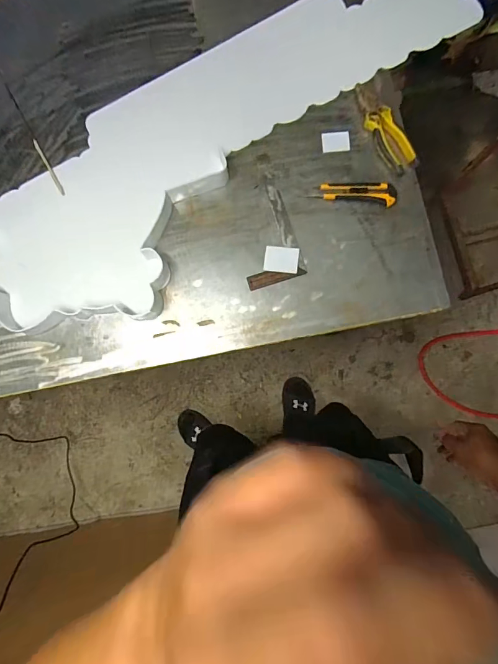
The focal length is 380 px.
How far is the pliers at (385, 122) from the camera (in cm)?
72.0
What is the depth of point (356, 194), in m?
0.705
